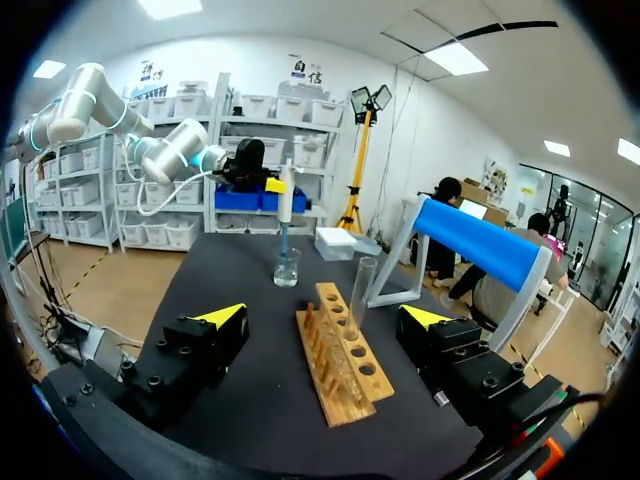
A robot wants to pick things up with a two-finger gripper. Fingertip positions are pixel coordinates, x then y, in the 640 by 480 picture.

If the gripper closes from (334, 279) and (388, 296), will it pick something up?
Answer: Yes

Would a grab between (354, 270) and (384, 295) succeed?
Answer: Yes

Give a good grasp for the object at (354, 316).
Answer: [[338, 275], [387, 284]]

